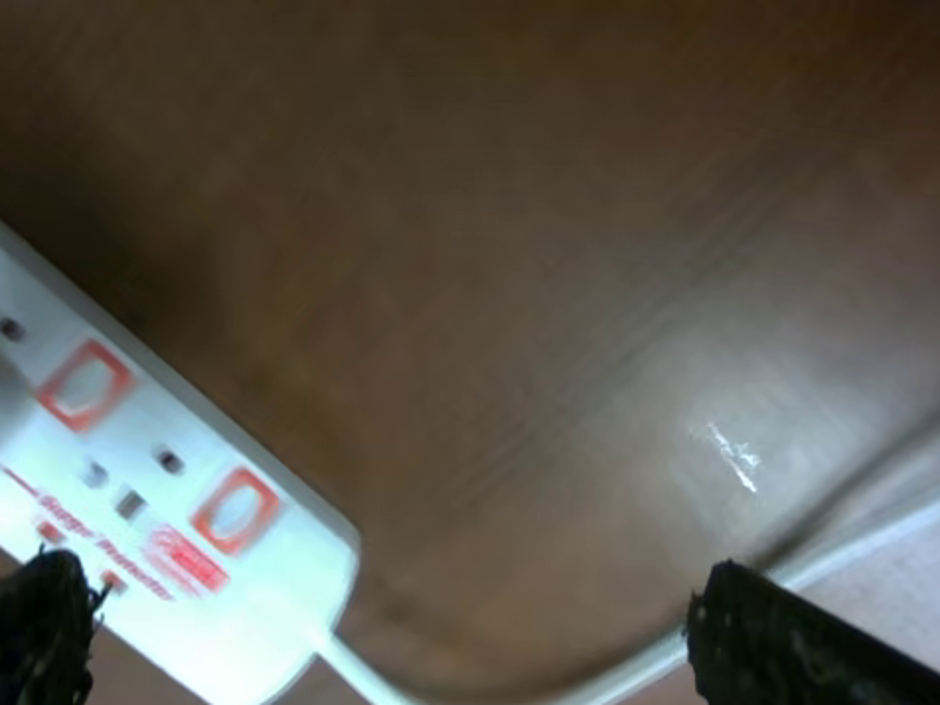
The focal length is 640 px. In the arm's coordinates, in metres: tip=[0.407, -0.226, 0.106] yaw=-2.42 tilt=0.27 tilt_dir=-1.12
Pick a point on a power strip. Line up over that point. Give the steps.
Power strip: at (131, 480)
Going straight down, the gripper lands at: (375, 401)
Error right in the picture ≈ -0.068 m
Error up in the picture ≈ -0.016 m
Picture right, in the arm's axes = (cos(yaw), sin(yaw)) = (cos(-2.42), sin(-2.42)) = (-0.751, -0.661)
Picture up, in the arm's axes = (-sin(yaw), cos(yaw)) = (0.661, -0.751)
Move = error right · picture right + error up · picture up = -0.068 · (-0.751, -0.661) + (-0.016) · (0.661, -0.751) = (0.040, 0.057) m
Target = tip + move = (0.407, -0.226) + (0.040, 0.057) = (0.447, -0.169) m
Length of the move = √(0.040² + 0.057²) = 0.070 m
Lined up already (within 0.02 m)? 0.070 ≥ 0.02, so no
